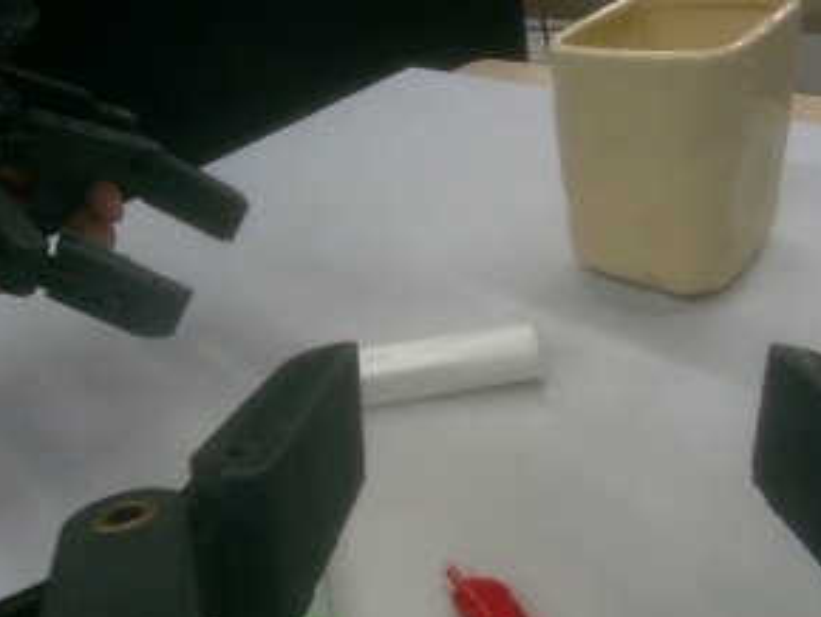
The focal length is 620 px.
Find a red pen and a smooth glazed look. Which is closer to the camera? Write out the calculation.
Red pen: pixel (485, 601), depth ≈ 18.4 cm
Smooth glazed look: pixel (672, 69), depth ≈ 21.6 cm
Comparison: 18.4 < 21.6
Closer to the camera: red pen
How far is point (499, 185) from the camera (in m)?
0.405
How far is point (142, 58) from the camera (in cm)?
93.9
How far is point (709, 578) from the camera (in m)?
0.186
